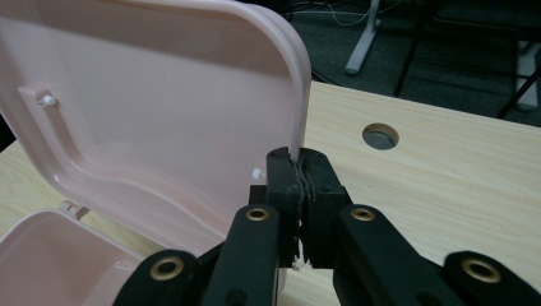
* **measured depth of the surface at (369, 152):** 37.7 cm
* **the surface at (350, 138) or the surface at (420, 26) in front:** the surface at (350, 138)
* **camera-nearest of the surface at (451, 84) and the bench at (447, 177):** the bench at (447, 177)
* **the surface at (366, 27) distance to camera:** 157.9 cm
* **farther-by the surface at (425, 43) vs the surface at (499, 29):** 61.3 cm
